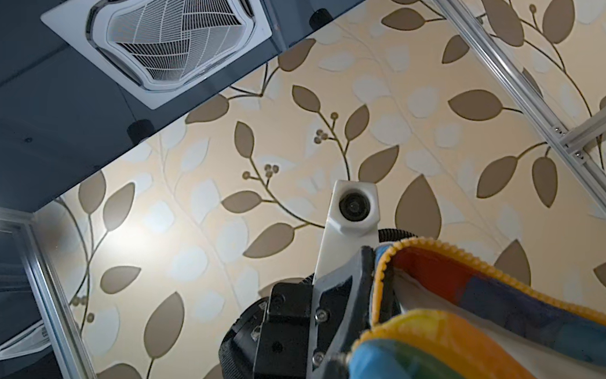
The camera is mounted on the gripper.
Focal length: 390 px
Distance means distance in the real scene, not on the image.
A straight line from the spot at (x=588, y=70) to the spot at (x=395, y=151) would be 38 cm long.
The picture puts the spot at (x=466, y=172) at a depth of 78 cm.
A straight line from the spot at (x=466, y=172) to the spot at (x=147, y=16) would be 194 cm long.
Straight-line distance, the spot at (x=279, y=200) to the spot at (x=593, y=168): 64 cm.
